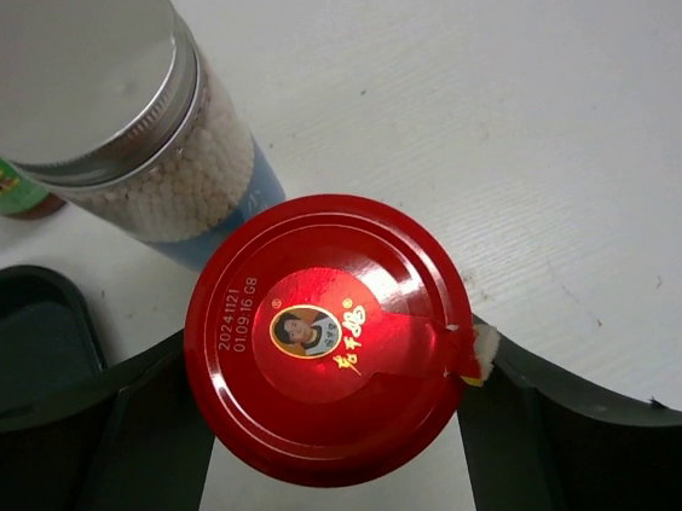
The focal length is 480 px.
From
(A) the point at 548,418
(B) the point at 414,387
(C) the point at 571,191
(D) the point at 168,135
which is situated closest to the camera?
(A) the point at 548,418

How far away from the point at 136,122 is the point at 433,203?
0.569 ft

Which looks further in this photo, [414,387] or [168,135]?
[168,135]

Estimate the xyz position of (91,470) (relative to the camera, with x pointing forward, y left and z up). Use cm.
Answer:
(7.1, 3.7, -3.2)

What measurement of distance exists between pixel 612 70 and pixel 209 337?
0.272 m

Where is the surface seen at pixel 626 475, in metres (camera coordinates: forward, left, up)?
(0.051, -0.032, -0.024)

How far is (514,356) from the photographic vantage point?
0.099 m

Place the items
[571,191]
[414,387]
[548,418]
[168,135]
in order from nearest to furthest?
1. [548,418]
2. [414,387]
3. [168,135]
4. [571,191]

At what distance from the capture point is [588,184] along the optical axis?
9.76 inches

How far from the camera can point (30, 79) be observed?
0.374ft

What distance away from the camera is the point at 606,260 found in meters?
0.237

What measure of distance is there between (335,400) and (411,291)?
2.8cm

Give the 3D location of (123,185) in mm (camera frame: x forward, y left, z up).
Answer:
(123, 56, 18)

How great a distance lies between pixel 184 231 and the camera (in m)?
0.158

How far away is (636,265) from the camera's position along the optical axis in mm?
234

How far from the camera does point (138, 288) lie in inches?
10.16

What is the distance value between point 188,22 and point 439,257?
27.2cm

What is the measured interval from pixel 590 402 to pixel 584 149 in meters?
0.218

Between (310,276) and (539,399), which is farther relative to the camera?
(310,276)

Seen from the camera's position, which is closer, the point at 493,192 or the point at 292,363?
the point at 292,363

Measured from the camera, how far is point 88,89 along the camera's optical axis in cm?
11.1

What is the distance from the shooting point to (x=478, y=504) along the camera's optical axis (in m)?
0.113

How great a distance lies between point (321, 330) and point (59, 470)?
0.171 ft
